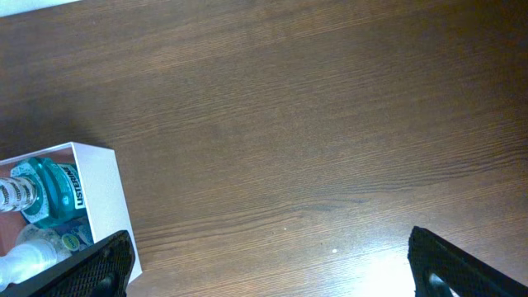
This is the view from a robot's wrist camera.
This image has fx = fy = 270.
The gripper's remaining advance to be level with the teal mouthwash bottle is 6.2 inches.
To line up with the teal mouthwash bottle, the gripper must shift left.
